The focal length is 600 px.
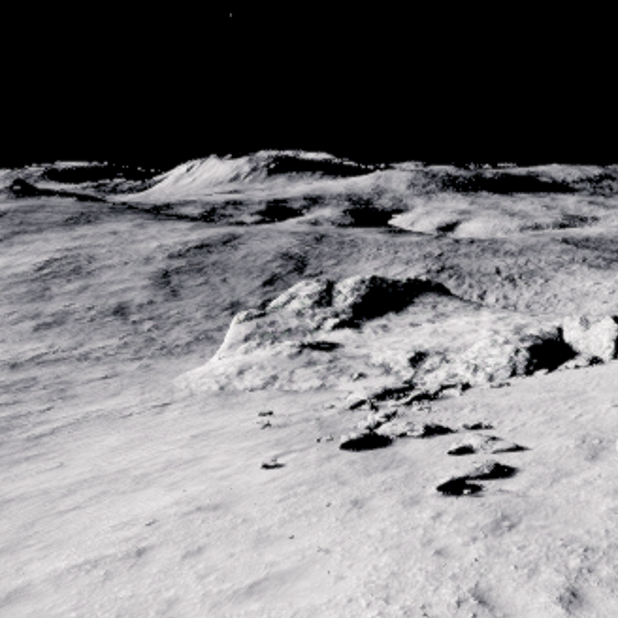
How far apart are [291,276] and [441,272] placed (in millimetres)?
18630

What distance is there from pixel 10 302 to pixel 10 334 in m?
15.3

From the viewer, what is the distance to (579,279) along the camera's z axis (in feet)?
218

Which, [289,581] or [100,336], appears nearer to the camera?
[289,581]

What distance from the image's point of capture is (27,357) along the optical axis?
43.6m

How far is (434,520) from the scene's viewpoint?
10.4m

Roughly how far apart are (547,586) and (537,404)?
11678 millimetres

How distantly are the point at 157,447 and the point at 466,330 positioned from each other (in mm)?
22471

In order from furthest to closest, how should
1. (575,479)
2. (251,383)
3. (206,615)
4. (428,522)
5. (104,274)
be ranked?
(104,274)
(251,383)
(575,479)
(428,522)
(206,615)

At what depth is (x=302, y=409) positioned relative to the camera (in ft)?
78.4

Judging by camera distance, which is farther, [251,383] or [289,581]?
[251,383]

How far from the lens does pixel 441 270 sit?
76.5 m

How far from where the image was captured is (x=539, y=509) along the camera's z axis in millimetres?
10375

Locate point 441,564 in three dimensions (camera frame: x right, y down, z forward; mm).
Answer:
(1894, 3711, 8764)

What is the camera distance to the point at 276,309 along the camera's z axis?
47894 mm

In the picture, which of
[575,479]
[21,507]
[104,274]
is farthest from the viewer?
[104,274]

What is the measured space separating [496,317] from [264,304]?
3046cm

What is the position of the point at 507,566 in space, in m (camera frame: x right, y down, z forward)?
(2.74, 3.60, 8.48)

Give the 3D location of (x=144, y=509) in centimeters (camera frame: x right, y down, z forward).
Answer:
(-364, 443, 1294)

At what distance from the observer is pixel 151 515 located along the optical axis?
41.0ft

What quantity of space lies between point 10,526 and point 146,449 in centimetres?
647

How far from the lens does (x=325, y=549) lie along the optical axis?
9.79 metres

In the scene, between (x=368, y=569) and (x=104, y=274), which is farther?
(x=104, y=274)
